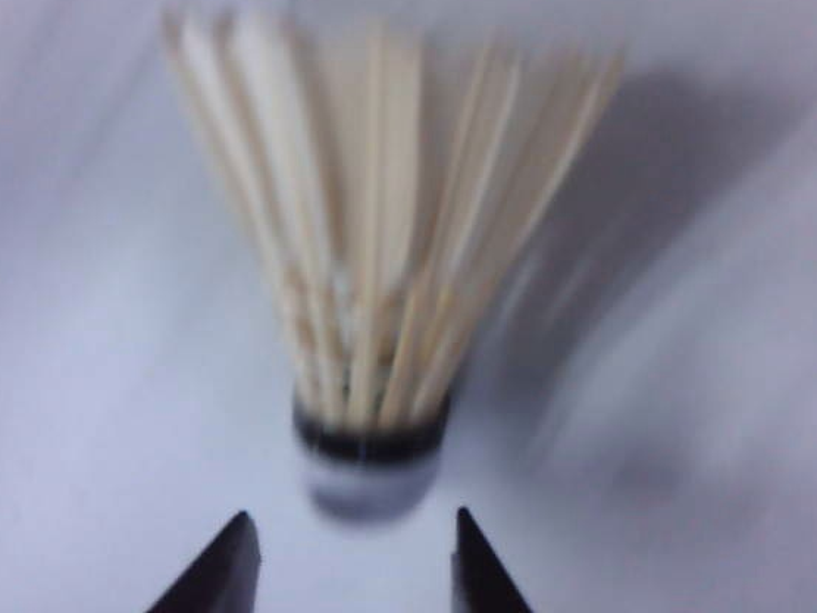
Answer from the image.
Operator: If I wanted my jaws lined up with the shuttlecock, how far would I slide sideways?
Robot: Right: 0.4 centimeters.
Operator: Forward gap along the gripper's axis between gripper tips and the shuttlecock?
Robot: Around 1.7 centimeters.
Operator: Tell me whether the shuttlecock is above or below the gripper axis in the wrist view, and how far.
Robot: Up: 3.7 centimeters.
